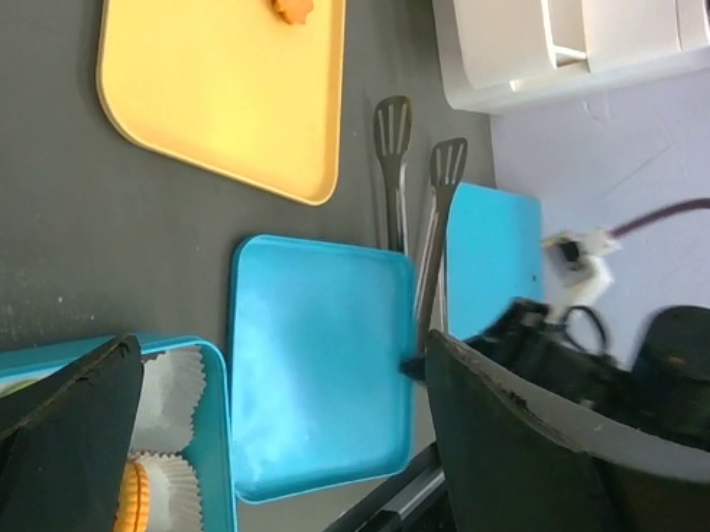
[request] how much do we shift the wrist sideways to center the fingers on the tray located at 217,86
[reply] About 4.4cm to the left.
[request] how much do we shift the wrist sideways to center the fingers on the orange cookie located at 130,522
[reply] About 7.2cm to the left.
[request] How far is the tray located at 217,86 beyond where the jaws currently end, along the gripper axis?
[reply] Around 26.1cm forward.
